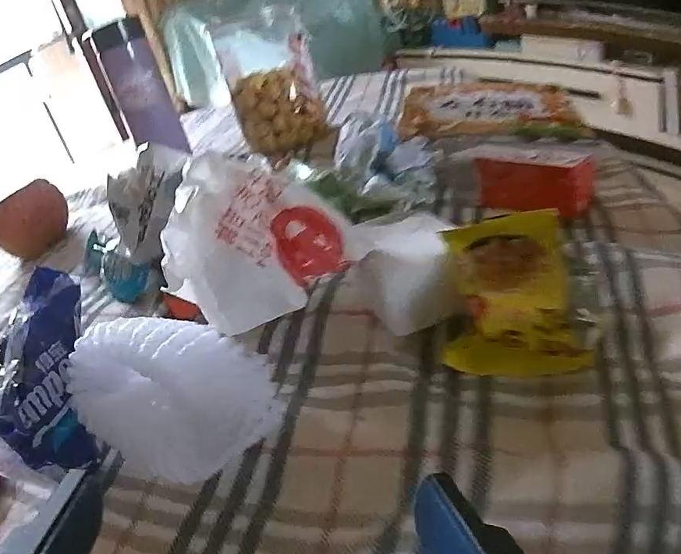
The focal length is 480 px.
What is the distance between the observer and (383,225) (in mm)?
243

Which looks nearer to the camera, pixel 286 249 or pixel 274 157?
pixel 286 249

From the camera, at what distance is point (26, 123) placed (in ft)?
9.068

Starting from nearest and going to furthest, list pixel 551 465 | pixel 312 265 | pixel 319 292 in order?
pixel 551 465, pixel 312 265, pixel 319 292

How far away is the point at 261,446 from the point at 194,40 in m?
2.255

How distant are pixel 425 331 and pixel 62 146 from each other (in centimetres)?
358.7

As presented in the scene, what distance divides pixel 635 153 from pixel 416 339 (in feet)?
5.245

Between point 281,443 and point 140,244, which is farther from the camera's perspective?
point 140,244

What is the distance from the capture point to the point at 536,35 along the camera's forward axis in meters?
1.467

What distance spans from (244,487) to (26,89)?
3600 mm

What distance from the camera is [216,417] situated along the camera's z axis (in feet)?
0.573

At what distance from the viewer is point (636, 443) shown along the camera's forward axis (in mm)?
143

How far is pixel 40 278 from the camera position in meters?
0.226

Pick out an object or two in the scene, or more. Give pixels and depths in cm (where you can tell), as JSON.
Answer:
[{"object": "white foam fruit net", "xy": [175, 406]}, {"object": "red box", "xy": [534, 182], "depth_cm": 25.2}, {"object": "yellow snack packet", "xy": [511, 296], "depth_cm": 16.2}, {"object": "white printed bag", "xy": [246, 248], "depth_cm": 19.8}]

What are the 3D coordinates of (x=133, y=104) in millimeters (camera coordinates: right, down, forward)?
(-220, -201, 479)

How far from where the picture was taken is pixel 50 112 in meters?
2.858

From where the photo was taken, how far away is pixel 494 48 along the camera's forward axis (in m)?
1.624

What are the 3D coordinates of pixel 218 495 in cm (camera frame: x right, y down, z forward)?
(-4.4, 8.2, 16.3)
